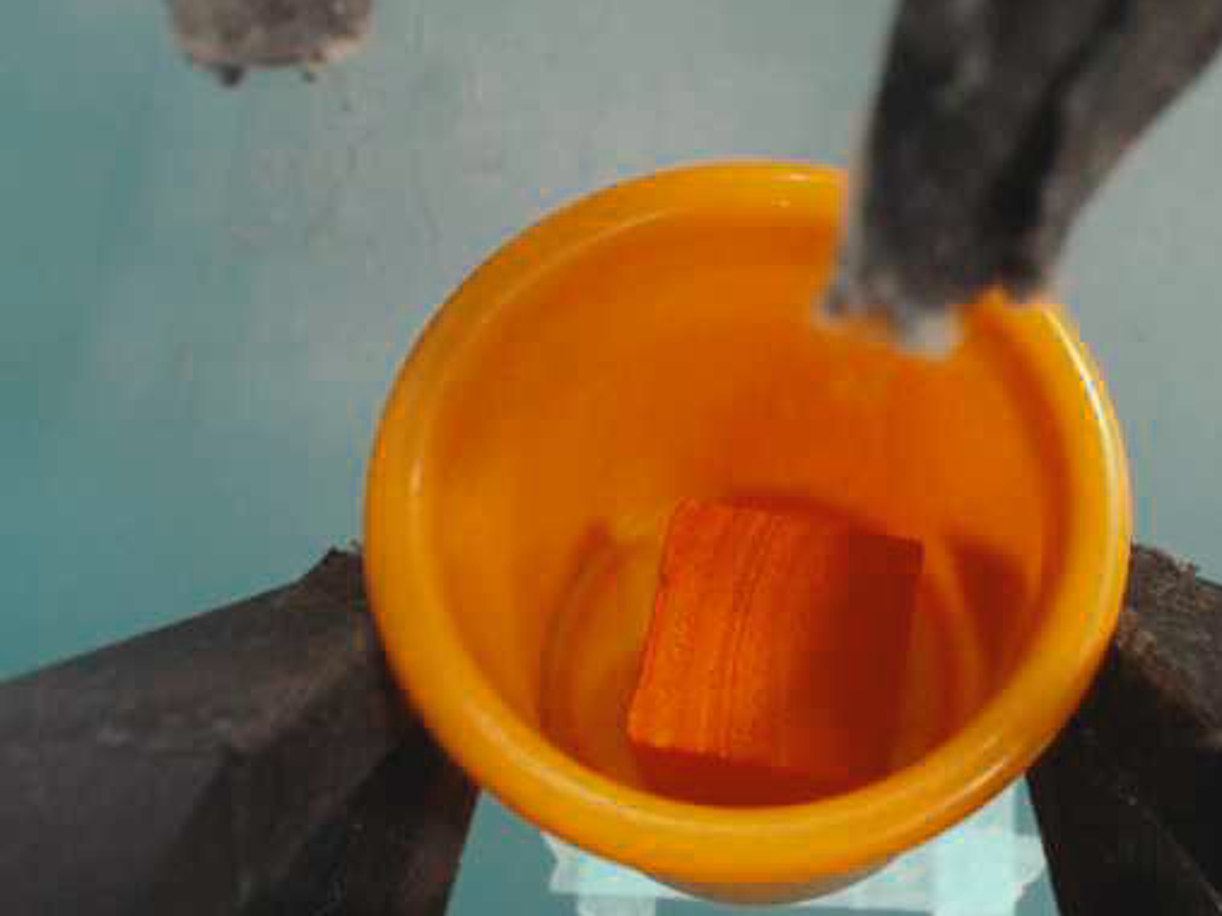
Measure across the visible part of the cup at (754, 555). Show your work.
True size ≈ 5.5 cm
Edge pixels: (372, 603), (1128, 510)
Size in pixels = sqrt((1128 - 372)^2 + (603 - 510)^2) = 762 px
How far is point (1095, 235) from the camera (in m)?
0.269
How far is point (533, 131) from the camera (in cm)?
28.4
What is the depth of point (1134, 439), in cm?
25.3
